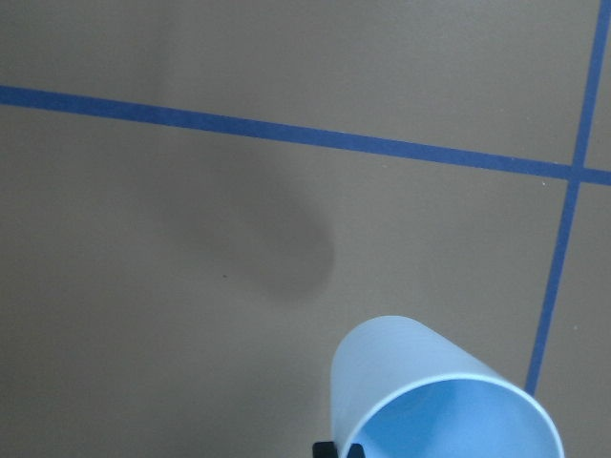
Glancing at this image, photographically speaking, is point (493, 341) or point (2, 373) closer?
point (2, 373)

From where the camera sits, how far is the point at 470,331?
0.314 metres

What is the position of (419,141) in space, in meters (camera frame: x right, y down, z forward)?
(0.073, -0.057, 0.285)

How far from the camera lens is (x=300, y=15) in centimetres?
26.0

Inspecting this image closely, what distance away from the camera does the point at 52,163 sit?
24.7 cm

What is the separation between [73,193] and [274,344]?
15.1 centimetres

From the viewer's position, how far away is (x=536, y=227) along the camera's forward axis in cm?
31.0

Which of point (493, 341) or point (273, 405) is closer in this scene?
point (273, 405)

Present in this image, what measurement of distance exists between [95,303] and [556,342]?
0.320 metres

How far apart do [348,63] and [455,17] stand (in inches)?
2.96

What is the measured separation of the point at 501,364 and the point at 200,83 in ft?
0.923

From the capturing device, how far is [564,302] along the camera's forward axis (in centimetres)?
32.5

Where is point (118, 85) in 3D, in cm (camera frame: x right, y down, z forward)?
(-10.4, -8.1, 24.7)

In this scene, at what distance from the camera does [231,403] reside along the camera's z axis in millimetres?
289

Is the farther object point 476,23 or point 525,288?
point 525,288

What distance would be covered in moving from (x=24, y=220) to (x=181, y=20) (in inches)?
5.65

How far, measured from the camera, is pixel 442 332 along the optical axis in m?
0.310

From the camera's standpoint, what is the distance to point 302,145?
27.1 centimetres

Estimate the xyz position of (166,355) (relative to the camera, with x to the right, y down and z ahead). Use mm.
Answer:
(-87, 78, 277)

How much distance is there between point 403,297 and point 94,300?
0.195 meters

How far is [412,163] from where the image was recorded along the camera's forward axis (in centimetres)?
28.6
